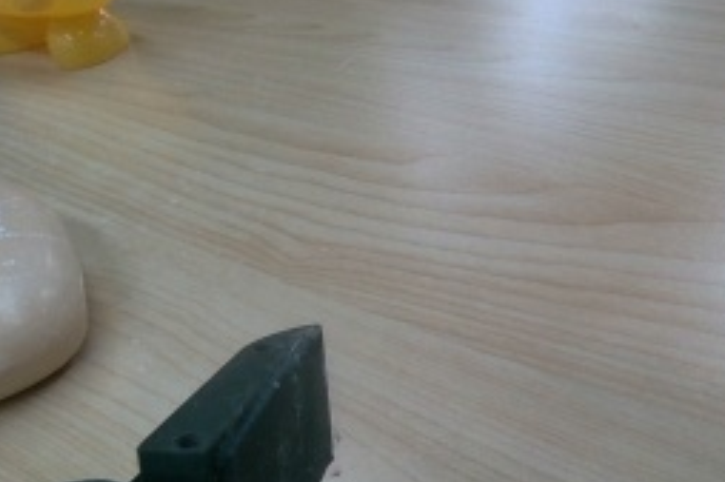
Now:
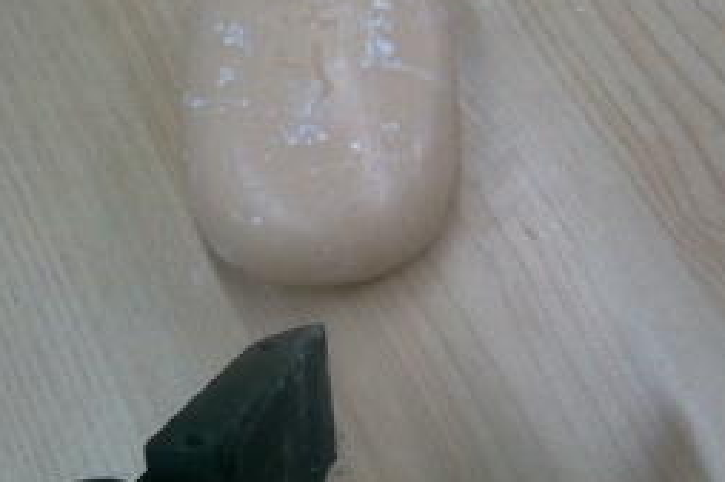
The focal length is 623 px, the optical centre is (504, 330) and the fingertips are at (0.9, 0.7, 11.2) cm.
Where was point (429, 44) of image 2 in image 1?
[37, 221]
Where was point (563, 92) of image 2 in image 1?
[172, 239]
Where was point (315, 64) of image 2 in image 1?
out of view
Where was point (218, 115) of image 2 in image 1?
out of view
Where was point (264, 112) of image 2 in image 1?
out of view
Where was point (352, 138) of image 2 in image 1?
out of view
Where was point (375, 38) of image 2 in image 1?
out of view
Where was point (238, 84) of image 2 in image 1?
out of view
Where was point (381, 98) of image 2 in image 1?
out of view
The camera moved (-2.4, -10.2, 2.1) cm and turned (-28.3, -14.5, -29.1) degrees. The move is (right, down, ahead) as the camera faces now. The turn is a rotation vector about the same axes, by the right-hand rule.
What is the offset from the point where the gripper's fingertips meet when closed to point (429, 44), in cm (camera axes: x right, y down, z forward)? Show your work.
Match in image 1: (37, 221)
Lens distortion: small
Corrected for the turn = (37, 221) rotated by (28.3, 14.5, 29.1) degrees = (346, -340)
Shift in y = -340 - 44 = -384 px
Pixels from centre = -340 - 330 = -670 px
Depth = (focal length * move down - pixels from centre * move ahead) / shift = (623 * (-10.2) - (-670) * 2.1) / (-384) = (-6354.6 - (-1407)) / (-384) = -4947.6 / (-384) = 12.9 cm
Right of the camera = (x - centre x) * depth / focal length = (429 - 504) * 12.9 / 623 = -1.6 cm
Down from the camera = (y - centre y) * depth / focal length = (44 - 330) * 12.9 / 623 = -5.9 cm
Offset = (right, down, depth) - fingertips = (-1.6, -5.9, 12.9) - (0.9, 0.7, 11.2) = (-2.5, -6.6, 1.7) cm
Between the fingers? no
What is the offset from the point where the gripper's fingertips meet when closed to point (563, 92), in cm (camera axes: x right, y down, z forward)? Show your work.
Match in image 1: (172, 239)
Lens distortion: small
Corrected for the turn = (172, 239) rotated by (28.3, 14.5, 29.1) degrees = (472, -247)
Shift in y = -247 - 92 = -339 px
Pixels from centre = -247 - 330 = -577 px
Depth = (focal length * move down - pixels from centre * move ahead) / shift = (623 * (-10.2) - (-577) * 2.1) / (-339) = (-6354.6 - (-1211.7)) / (-339) = -5142.9 / (-339) = 15.2 cm
Right of the camera = (x - centre x) * depth / focal length = (563 - 504) * 15.2 / 623 = 1.4 cm
Down from the camera = (y - centre y) * depth / focal length = (92 - 330) * 15.2 / 623 = -5.8 cm
Offset = (right, down, depth) - fingertips = (1.4, -5.8, 15.2) - (0.9, 0.7, 11.2) = (0.5, -6.5, 4.0) cm
Between the fingers? no
